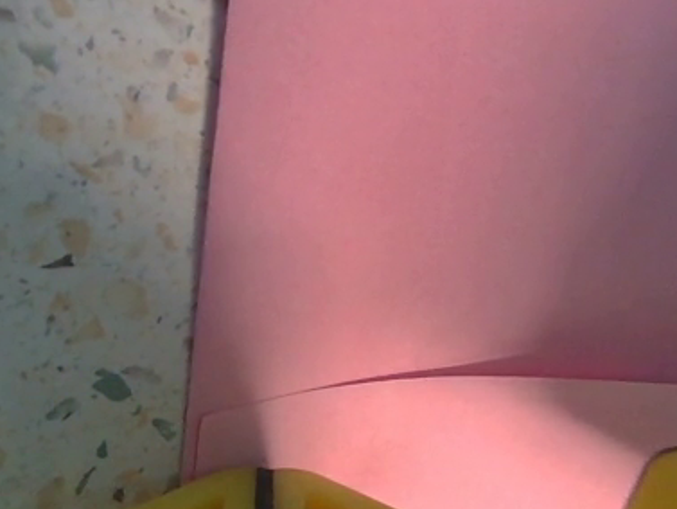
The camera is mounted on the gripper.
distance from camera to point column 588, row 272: 12 cm
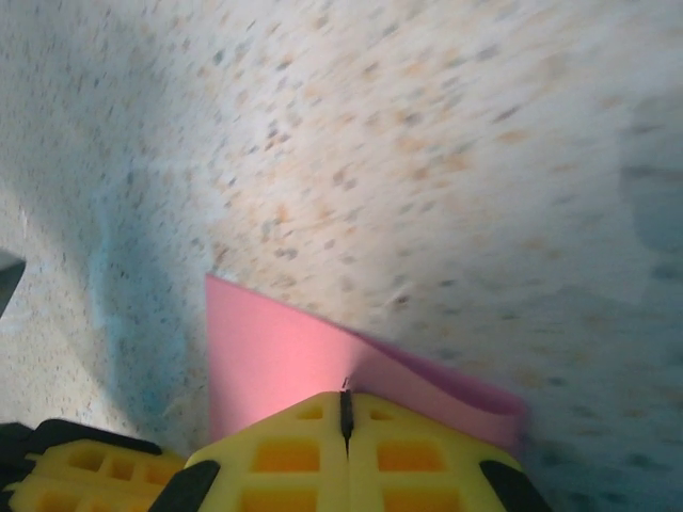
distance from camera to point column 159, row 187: 13 cm
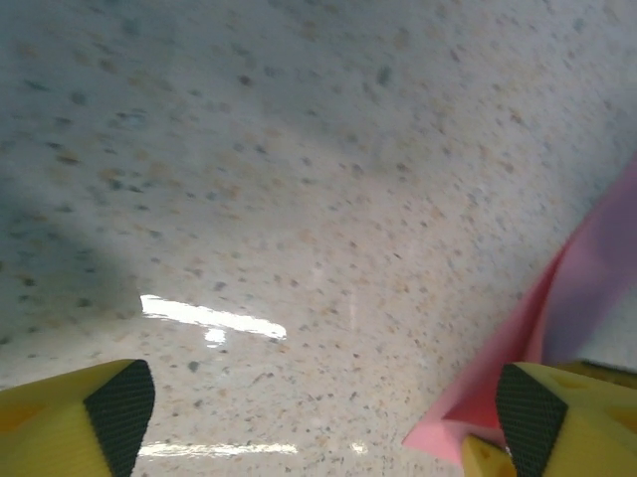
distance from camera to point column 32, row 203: 8 cm
